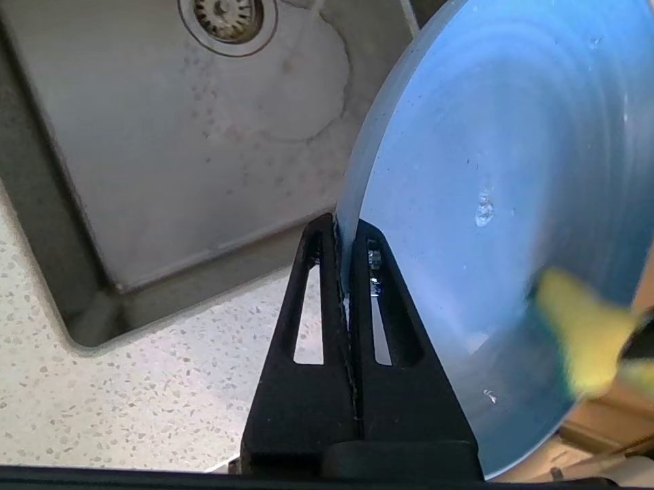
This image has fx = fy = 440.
- Which one is less deep in the scene, the yellow sponge near (x=586, y=334) or the steel sink near (x=164, y=171)?
A. the yellow sponge
B. the steel sink
- A
- Which one is less deep in the scene, the spot at pixel (x=284, y=248) or the spot at pixel (x=503, y=176)?
A. the spot at pixel (x=503, y=176)
B. the spot at pixel (x=284, y=248)
- A
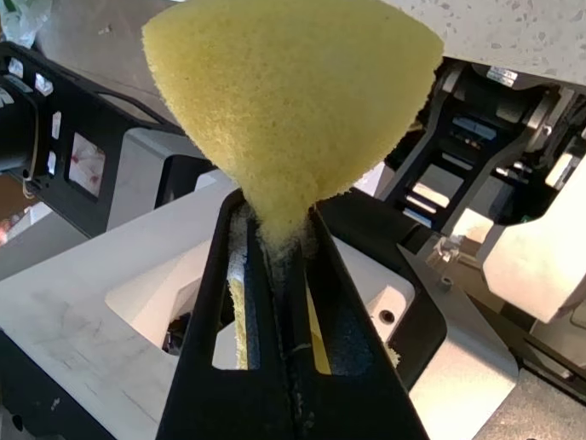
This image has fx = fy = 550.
- Which one is less deep in the scene, the spot at pixel (x=541, y=179) or the spot at pixel (x=474, y=49)?
A. the spot at pixel (x=474, y=49)
B. the spot at pixel (x=541, y=179)
- A
- Which one is less deep in the scene, the spot at pixel (x=542, y=120) or the spot at pixel (x=583, y=315)?
A. the spot at pixel (x=542, y=120)
B. the spot at pixel (x=583, y=315)
- A
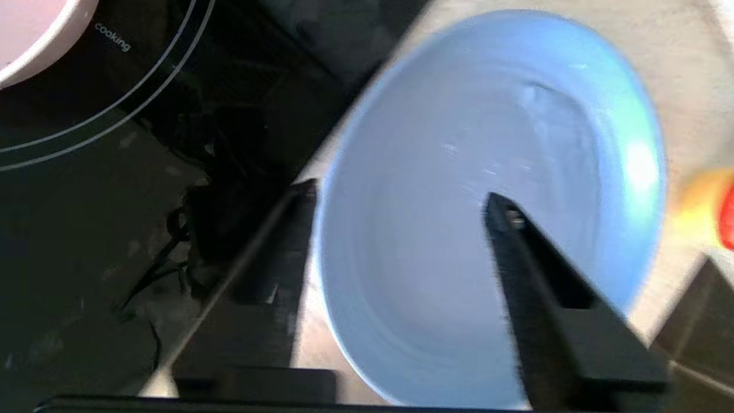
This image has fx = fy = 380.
- Which one is less deep in the scene, the spot at pixel (x=660, y=16) or the blue plate near (x=459, y=171)?
A. the spot at pixel (x=660, y=16)
B. the blue plate near (x=459, y=171)
- B
- Which one is less deep in the scene, the spot at pixel (x=17, y=231) or the spot at pixel (x=703, y=34)?
A. the spot at pixel (x=703, y=34)
B. the spot at pixel (x=17, y=231)
- B
